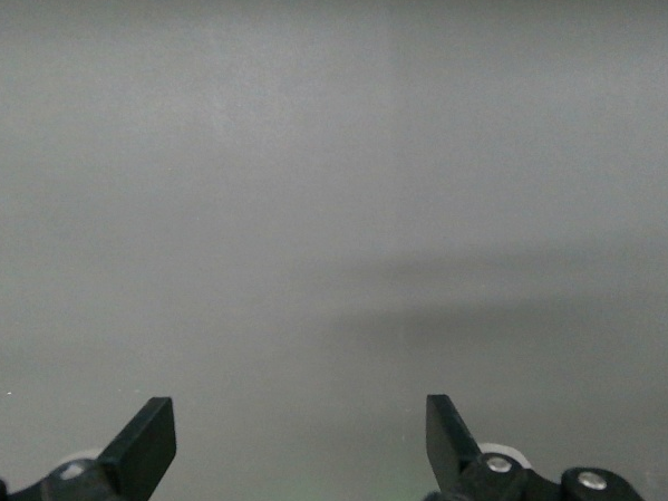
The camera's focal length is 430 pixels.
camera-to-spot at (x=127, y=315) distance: 584 mm
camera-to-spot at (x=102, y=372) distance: 600 mm
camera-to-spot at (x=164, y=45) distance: 517 mm
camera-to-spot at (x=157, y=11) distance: 510 mm
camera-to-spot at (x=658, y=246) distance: 557 mm
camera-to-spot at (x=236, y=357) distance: 594 mm
